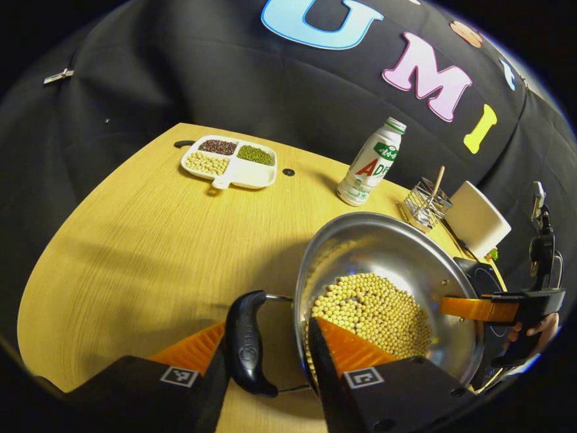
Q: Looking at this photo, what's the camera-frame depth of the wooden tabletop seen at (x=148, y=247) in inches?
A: 7.5
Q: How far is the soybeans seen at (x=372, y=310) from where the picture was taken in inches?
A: 8.1
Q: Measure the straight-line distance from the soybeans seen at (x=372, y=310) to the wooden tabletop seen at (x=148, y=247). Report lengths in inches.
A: 10.4
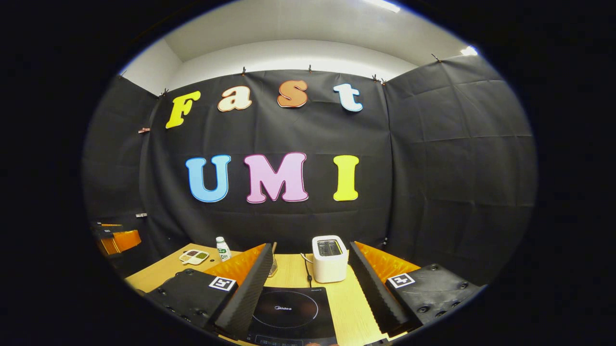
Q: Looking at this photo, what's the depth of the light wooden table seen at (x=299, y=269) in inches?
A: 23.7
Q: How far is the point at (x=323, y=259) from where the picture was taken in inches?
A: 18.5
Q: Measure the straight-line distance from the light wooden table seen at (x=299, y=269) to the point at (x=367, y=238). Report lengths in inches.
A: 24.8
